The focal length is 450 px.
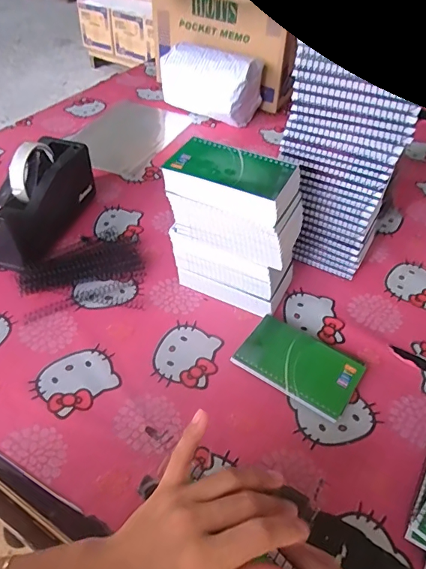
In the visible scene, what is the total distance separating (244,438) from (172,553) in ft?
0.598

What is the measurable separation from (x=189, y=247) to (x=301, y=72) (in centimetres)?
23.0

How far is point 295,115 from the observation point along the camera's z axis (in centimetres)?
50.9

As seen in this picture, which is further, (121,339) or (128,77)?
(128,77)

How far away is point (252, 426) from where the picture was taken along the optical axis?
1.516 feet

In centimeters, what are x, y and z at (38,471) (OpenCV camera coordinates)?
(-16.4, 17.6, 42.0)

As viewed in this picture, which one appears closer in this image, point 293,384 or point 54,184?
point 293,384

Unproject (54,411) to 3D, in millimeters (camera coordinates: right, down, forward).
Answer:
(-164, 132, 462)

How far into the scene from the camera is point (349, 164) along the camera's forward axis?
51.7 cm

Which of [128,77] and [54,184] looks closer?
[54,184]

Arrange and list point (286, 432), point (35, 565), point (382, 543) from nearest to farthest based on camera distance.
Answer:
point (35, 565) < point (382, 543) < point (286, 432)

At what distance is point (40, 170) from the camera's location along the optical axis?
61.8cm

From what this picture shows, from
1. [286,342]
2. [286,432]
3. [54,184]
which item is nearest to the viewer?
[286,432]

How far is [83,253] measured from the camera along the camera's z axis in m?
0.615

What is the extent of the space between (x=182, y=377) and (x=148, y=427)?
0.069 m

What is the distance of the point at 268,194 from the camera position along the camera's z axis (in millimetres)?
448

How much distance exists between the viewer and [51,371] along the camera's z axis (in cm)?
49.5

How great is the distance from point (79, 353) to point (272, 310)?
24.1cm

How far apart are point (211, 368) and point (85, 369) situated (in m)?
0.142

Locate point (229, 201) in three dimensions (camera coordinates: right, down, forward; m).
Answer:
(0.018, -0.087, 0.468)

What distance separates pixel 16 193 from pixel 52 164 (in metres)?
0.071

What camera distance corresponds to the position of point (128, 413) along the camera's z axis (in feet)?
1.520

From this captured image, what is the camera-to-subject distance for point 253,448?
0.443 m
